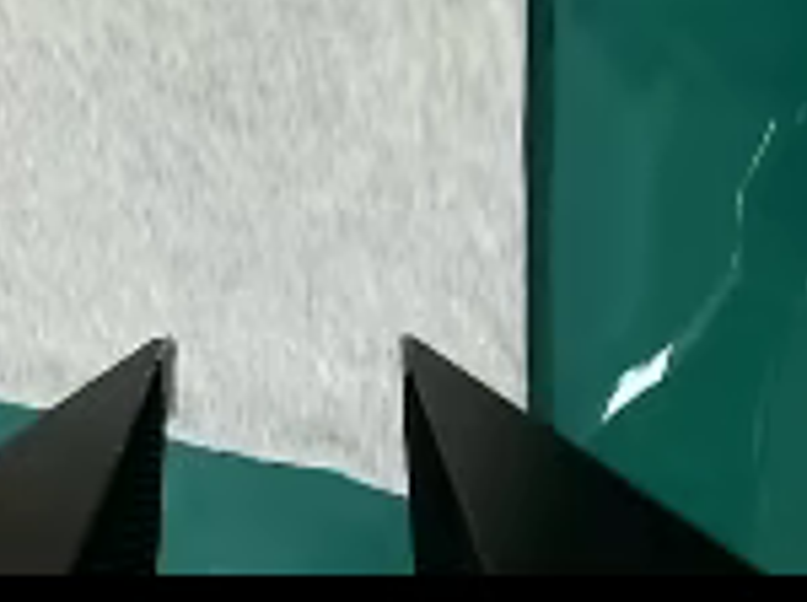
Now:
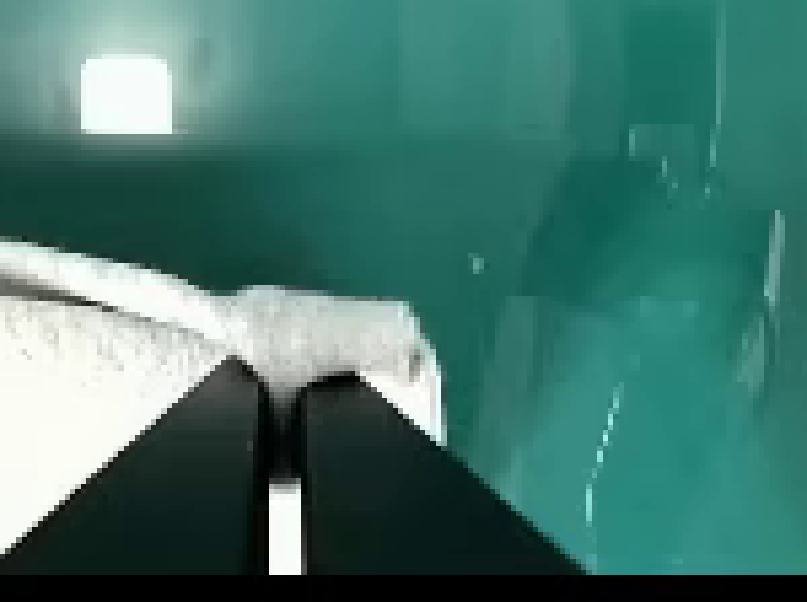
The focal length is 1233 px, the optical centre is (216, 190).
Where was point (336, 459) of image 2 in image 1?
on the gripper
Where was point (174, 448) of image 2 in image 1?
on the gripper
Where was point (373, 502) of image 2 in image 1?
on the gripper
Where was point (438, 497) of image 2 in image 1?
on the gripper
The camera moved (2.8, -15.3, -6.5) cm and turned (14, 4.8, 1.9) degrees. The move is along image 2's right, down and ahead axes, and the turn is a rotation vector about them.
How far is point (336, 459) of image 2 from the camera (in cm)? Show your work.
Match in image 1: it moves with the camera, so can't triangulate
Estimated depth: about 12.7 cm
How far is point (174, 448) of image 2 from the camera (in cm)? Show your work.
Match in image 1: it moves with the camera, so can't triangulate
Estimated depth: about 12.9 cm
